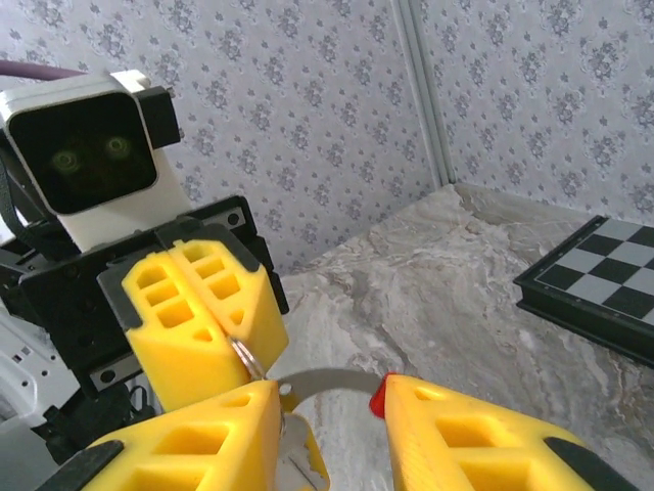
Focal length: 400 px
Of pixel x=103, y=184 and pixel x=226, y=157, the one farther from the camera is pixel x=226, y=157.
Pixel x=295, y=53 has a depth from the camera of 74.2cm.
Between pixel x=395, y=132 and pixel x=152, y=130, the one that lies farther from the camera is pixel x=395, y=132.
From the lens, pixel x=494, y=328 is about 50.7cm away.
Pixel x=456, y=147 lies at roughly 88.8cm from the camera.
distance from pixel x=395, y=132 to pixel x=494, y=328 is roughly 52.1cm
Between pixel x=103, y=184 and pixel x=456, y=147, the distance is 84.5cm.
